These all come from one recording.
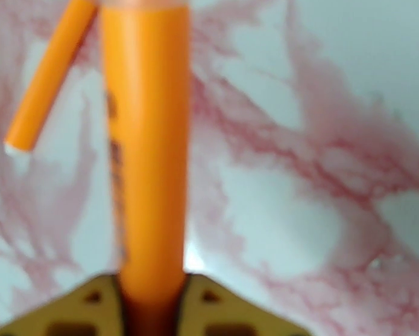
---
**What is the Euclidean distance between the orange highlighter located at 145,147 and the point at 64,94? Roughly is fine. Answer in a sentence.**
The straight-line distance between the orange highlighter located at 145,147 and the point at 64,94 is 166 millimetres.

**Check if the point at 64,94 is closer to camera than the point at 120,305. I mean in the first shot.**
No

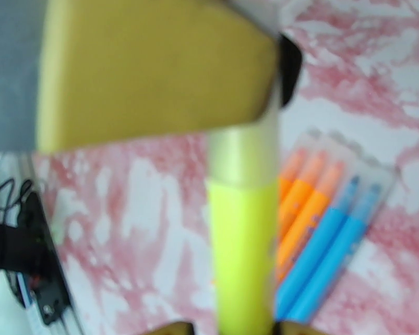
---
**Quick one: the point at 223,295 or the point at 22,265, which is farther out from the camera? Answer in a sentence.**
In terms of distance to the camera, between the point at 22,265 and the point at 223,295 the larger belongs to the point at 22,265.

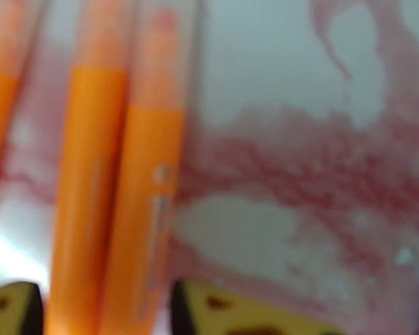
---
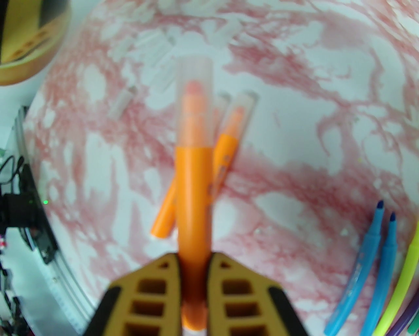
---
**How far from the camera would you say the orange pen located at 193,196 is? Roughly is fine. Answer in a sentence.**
From the viewpoint of this photo, the orange pen located at 193,196 is 80 millimetres away.

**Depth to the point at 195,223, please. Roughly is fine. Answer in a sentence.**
The point at 195,223 sits 80 millimetres from the camera.

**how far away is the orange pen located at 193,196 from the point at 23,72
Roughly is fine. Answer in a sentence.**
The point at 23,72 and the orange pen located at 193,196 sit about 568 millimetres from each other.

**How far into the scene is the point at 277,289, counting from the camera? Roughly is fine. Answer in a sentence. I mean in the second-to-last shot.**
The range from the camera to the point at 277,289 is 135 millimetres.

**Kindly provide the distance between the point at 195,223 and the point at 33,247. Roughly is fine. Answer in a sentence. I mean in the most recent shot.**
The distance separating the point at 195,223 and the point at 33,247 is roughly 421 millimetres.

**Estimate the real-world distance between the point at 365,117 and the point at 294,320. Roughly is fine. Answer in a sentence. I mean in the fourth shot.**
The 3D distance between the point at 365,117 and the point at 294,320 comes to 156 millimetres.

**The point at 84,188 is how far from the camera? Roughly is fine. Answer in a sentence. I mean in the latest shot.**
From where the picture was taken, the point at 84,188 is about 242 millimetres away.

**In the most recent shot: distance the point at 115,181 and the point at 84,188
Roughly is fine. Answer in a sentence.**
In the real scene, the point at 115,181 and the point at 84,188 are separated by 58 millimetres, point to point.

